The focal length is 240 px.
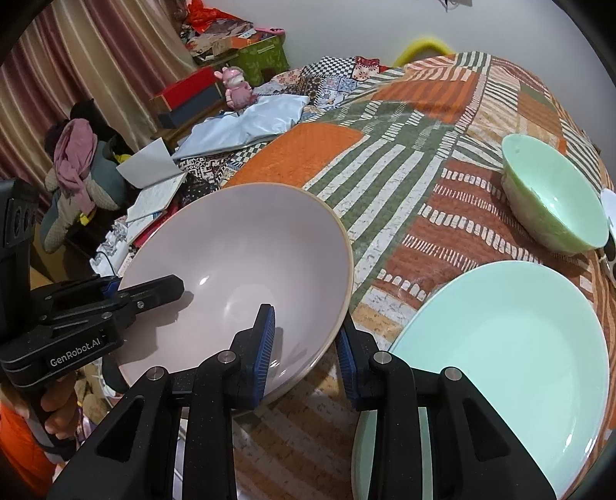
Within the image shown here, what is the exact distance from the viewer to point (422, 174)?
0.670ft

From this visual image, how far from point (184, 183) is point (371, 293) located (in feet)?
2.102

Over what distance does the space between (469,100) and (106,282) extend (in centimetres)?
54.4

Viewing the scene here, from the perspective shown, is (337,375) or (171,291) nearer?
(337,375)

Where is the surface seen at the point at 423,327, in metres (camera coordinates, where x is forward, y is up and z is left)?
(0.104, -0.036, -0.061)

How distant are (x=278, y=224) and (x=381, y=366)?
0.120 metres

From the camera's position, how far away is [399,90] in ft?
1.061

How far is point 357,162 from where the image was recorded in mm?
232

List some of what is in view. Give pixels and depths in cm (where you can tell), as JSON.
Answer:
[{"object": "large pale pink bowl", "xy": [239, 270], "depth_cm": 18.2}, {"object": "large mint green plate", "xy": [504, 353]}, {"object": "mint green bowl", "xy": [554, 203]}, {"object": "pink toy", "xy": [237, 87], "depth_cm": 76.1}, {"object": "quilt-covered table", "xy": [404, 161], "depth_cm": 22.1}]

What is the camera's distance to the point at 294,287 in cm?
15.4

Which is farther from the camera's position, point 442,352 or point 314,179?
point 314,179

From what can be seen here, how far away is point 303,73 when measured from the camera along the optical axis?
31.39 inches

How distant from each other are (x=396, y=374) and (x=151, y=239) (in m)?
0.186

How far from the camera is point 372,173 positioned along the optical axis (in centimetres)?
21.7

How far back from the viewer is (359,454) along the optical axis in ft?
0.255

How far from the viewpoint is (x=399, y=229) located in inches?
6.67

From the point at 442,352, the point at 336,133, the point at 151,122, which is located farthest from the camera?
the point at 151,122

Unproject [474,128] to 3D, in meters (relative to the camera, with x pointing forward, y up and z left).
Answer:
(0.247, 0.191, -0.261)
